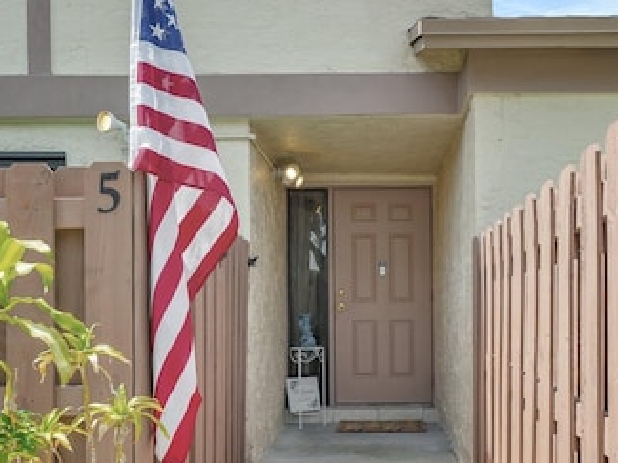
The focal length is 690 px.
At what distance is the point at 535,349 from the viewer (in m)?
2.64

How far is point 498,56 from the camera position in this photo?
467 cm

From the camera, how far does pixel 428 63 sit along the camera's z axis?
5.01 meters

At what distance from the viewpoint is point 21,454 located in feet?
5.74

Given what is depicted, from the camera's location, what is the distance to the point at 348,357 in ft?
24.0

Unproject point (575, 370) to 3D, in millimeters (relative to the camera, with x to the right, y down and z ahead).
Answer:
(817, 426, 2045)

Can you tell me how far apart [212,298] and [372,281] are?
13.2 feet

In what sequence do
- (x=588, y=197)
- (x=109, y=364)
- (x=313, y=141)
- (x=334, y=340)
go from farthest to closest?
(x=334, y=340) > (x=313, y=141) > (x=109, y=364) > (x=588, y=197)

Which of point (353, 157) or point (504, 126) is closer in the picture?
point (504, 126)

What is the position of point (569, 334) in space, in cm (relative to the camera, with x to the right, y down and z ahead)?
(81, 32, 208)

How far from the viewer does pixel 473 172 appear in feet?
15.5

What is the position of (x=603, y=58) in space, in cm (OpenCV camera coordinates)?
(202, -119, 466)

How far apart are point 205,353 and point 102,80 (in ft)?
8.79

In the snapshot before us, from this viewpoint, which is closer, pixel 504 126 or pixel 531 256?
pixel 531 256

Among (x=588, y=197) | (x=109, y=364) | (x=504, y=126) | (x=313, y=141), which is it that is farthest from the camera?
(x=313, y=141)

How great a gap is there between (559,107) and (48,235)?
3.53m

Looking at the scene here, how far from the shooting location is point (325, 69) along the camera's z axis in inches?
202

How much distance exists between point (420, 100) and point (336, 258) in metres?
2.70

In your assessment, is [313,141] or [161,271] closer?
[161,271]

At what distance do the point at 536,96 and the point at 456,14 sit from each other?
0.91m

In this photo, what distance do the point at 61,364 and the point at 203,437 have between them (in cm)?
182

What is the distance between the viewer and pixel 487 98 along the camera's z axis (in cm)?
469

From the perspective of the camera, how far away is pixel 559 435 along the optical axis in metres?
2.18
